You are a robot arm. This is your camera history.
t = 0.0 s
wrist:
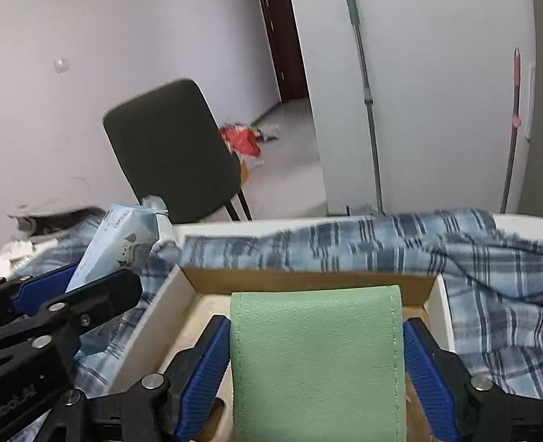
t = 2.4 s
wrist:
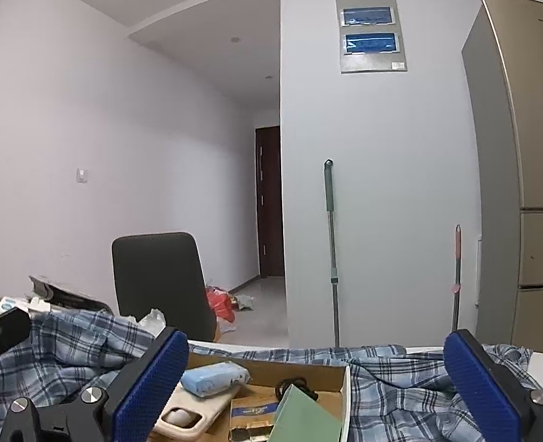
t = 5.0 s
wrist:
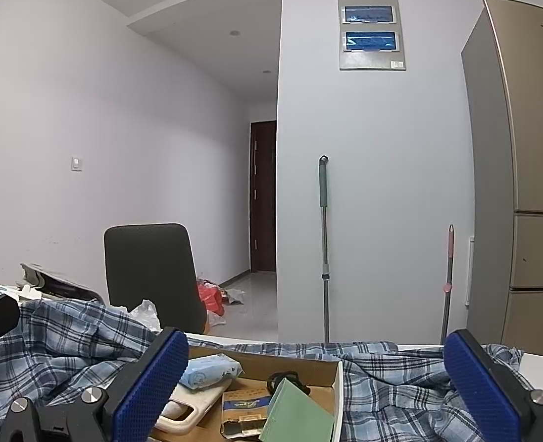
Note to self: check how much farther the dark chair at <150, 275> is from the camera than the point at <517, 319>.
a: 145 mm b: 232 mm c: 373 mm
c
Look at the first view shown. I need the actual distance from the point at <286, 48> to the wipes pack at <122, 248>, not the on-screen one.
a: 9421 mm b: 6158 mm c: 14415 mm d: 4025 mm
d
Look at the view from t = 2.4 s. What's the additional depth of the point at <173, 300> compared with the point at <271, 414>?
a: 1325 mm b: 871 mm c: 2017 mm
b
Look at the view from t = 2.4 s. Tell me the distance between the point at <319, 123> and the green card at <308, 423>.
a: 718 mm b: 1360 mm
b
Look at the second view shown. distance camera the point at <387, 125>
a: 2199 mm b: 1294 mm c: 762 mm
b
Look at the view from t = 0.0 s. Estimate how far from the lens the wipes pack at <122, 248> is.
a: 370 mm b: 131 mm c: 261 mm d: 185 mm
b
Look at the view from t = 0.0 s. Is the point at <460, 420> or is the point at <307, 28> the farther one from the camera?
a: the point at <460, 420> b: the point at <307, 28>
b
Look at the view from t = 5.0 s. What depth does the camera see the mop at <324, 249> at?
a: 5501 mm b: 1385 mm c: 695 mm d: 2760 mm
b
